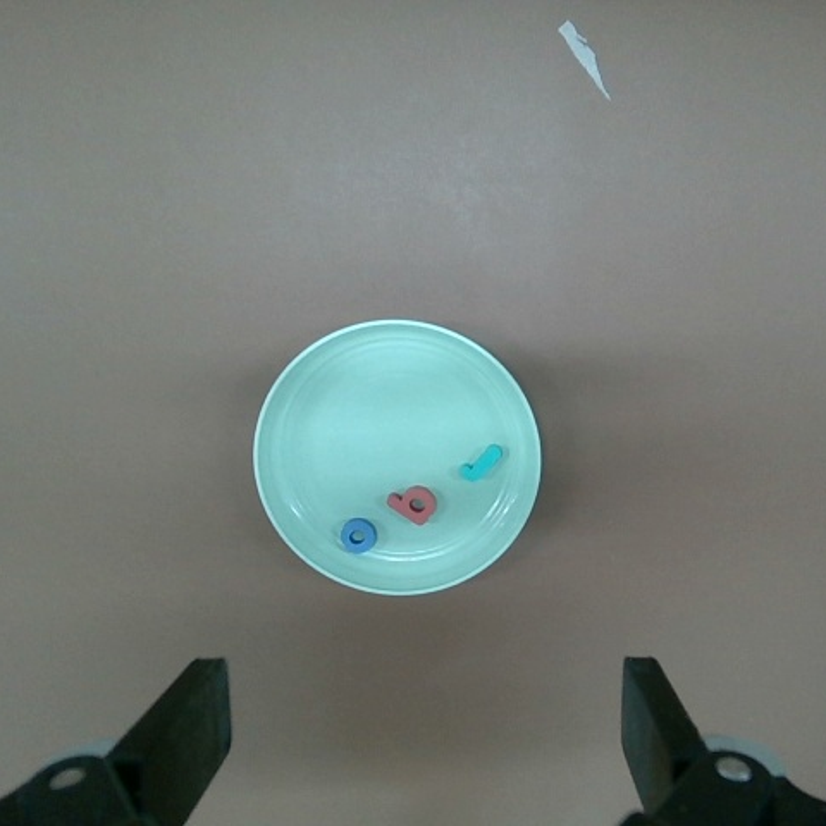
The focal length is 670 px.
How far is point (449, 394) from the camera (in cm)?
47.1
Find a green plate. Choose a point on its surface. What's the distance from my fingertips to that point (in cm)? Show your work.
Where the fingertips would meet: at (428, 672), depth: about 16.4 cm
Green plate: at (386, 405), depth: about 47.2 cm
Forward = object depth - fingertip depth = 47.2 - 16.4 = 30.8 cm
Right of the fingertips: about -4.9 cm
Down from the fingertips: about -7.3 cm
Total distance = sqrt(forward^2 + right^2 + down^2) = sqrt(30.8^2 + (-4.9)^2 + (-7.3)^2) = 32.0 cm
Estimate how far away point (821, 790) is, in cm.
55.4
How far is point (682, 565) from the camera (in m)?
0.509
